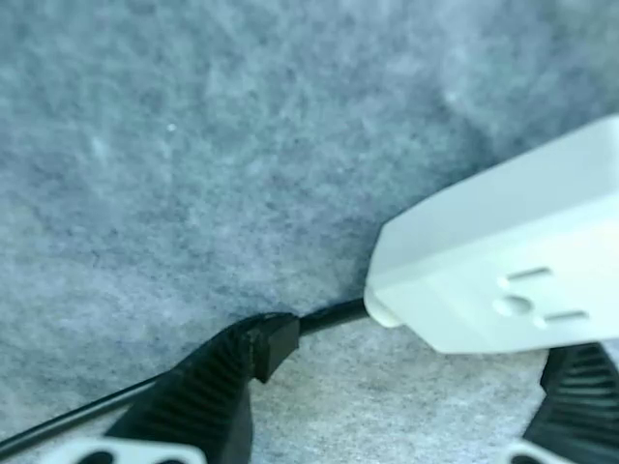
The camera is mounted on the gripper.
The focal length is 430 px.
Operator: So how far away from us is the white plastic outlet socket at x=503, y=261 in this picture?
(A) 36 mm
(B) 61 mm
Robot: (B) 61 mm
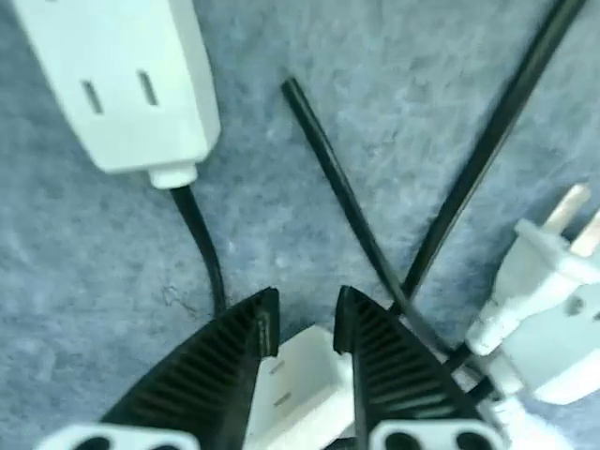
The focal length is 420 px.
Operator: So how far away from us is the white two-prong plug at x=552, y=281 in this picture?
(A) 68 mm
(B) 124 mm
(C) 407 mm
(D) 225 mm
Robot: (B) 124 mm
